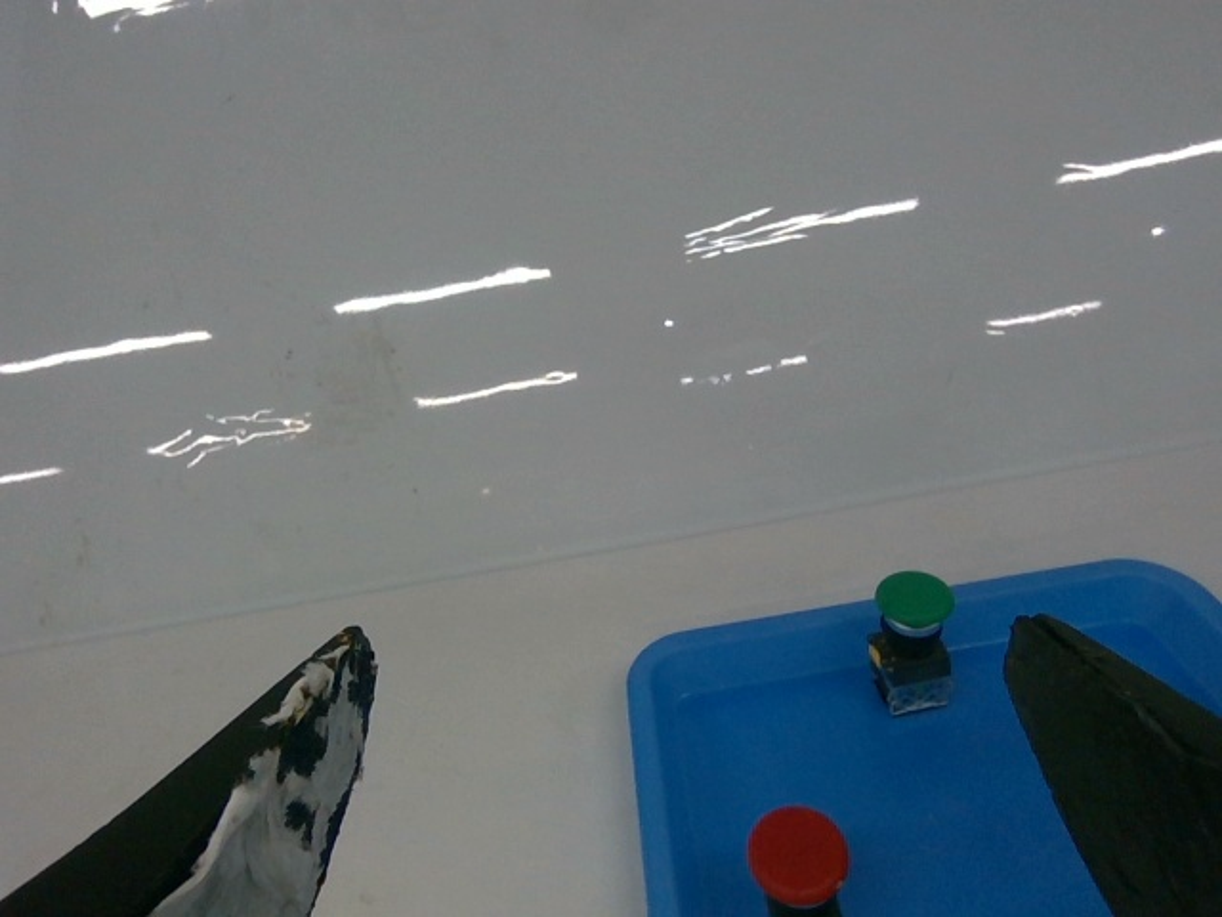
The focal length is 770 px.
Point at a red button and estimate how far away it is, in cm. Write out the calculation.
Location: (795, 849)
Edge pixels: (749, 856), (848, 856)
Apparent size = 848 - 749 = 99 px
Real size ~ 3.7 cm
Distance = focal length * real size / apparent size = 770 * 3.7 / 99 = 28.8 cm
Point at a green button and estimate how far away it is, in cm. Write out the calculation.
Location: (913, 600)
Edge pixels: (875, 599), (953, 599)
Apparent size = 953 - 875 = 78 px
Real size ~ 3.8 cm
Distance = focal length * real size / apparent size = 770 * 3.8 / 78 = 37.5 cm
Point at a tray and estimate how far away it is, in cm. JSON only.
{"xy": [757, 717], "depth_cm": 43.2}
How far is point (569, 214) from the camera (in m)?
0.548
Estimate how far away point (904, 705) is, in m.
0.414
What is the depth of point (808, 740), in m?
0.415
